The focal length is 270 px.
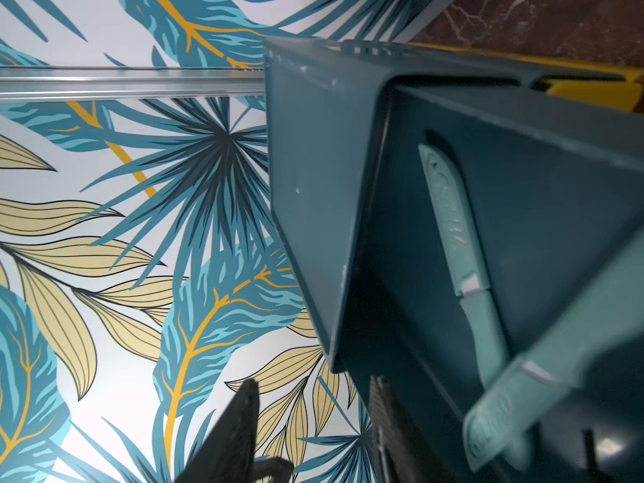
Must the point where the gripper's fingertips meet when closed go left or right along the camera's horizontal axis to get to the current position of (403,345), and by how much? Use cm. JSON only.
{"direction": "right", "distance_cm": 6.8}

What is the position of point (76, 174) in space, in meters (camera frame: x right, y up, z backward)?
(-0.400, 0.101, -0.425)

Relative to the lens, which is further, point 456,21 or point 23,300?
point 23,300

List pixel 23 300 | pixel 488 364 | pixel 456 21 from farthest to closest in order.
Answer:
pixel 23 300 → pixel 456 21 → pixel 488 364

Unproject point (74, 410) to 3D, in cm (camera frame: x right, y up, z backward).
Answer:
(-42.4, -27.0, -45.4)

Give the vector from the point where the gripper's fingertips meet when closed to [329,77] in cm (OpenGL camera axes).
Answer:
(0.6, 12.1, -3.2)

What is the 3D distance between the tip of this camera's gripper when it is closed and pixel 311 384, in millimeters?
569

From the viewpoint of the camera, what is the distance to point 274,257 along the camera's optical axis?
550 mm

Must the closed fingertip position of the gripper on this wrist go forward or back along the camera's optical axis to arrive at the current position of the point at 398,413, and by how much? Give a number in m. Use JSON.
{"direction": "back", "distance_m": 0.019}

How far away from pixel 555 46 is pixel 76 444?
32.22 inches

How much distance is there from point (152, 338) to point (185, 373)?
0.293 ft

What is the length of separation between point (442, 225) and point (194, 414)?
22.99 inches

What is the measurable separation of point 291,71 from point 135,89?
40.2 centimetres

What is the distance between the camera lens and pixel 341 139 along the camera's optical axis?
128 millimetres

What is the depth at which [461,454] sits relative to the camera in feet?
0.55

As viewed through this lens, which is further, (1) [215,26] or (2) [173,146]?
(2) [173,146]

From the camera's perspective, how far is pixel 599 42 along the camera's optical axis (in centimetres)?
20.7

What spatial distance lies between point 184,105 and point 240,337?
0.42m

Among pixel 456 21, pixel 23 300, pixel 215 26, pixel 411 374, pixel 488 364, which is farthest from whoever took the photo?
pixel 23 300

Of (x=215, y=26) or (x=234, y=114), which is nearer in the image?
(x=215, y=26)

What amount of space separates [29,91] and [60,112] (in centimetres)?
4.0

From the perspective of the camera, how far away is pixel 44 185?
1.352 feet

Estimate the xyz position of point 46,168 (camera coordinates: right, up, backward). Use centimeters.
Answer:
(-43.7, 10.8, -41.2)

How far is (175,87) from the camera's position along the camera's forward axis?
44.9 cm

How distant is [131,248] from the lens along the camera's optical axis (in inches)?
18.14

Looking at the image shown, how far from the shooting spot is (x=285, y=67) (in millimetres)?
188

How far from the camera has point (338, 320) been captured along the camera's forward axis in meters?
0.17
